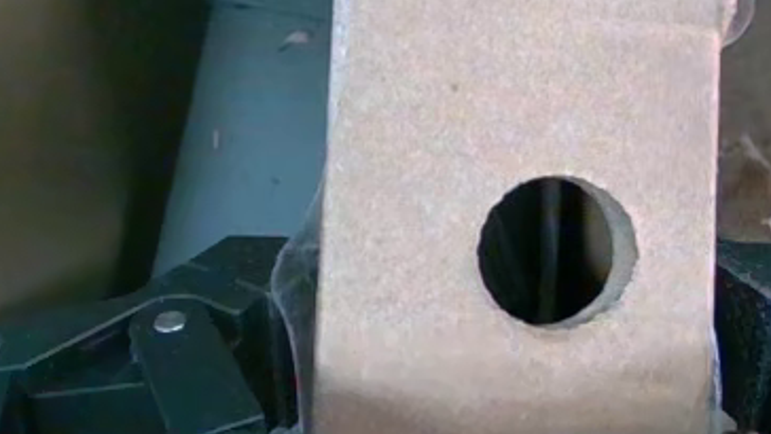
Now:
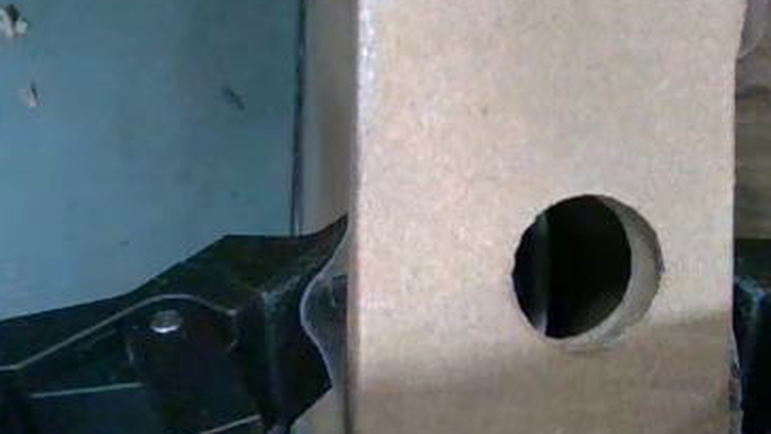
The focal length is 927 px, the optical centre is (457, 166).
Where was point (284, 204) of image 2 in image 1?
hidden
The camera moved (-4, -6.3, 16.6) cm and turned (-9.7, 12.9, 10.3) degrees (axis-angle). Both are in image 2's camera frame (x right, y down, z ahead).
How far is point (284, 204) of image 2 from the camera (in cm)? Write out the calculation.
In image 1: hidden, so can't triangulate
Depth by eye ≈ 29.8 cm
